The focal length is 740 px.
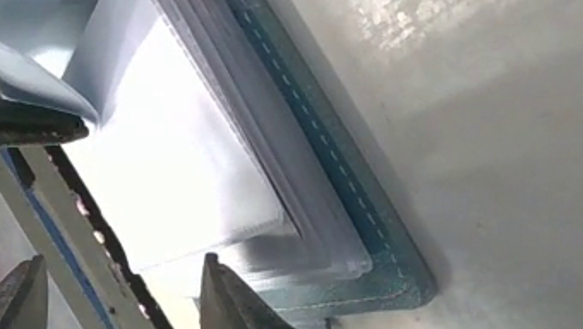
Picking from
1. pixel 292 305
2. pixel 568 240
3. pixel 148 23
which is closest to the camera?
pixel 568 240

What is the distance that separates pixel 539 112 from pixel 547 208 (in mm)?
14

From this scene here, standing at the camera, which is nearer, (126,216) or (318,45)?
(318,45)

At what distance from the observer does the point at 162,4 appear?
12.4 centimetres

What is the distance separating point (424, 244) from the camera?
0.416 ft

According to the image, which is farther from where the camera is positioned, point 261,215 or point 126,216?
point 126,216

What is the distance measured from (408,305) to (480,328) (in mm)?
13

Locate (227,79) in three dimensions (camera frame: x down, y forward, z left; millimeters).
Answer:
(-14, 126, 11)

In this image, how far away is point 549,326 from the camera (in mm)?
114

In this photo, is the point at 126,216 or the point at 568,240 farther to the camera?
the point at 126,216

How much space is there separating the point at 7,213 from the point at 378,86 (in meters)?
0.332

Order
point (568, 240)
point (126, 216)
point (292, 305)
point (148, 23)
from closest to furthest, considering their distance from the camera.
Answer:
point (568, 240) → point (148, 23) → point (292, 305) → point (126, 216)

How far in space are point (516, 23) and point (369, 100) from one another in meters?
0.031

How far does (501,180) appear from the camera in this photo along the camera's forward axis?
0.107 meters

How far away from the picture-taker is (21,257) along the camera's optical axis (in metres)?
0.427

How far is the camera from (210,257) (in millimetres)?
147

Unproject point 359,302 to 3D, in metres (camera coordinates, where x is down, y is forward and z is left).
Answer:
(0.026, 0.145, -0.012)

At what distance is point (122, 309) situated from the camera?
0.994 ft

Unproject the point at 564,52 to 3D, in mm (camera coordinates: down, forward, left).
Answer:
(-12, 90, -29)

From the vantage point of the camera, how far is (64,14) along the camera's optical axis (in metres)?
0.147

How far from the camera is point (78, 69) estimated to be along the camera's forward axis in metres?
0.161

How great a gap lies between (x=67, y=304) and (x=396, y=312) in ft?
0.942

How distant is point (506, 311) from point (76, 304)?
28.5 cm
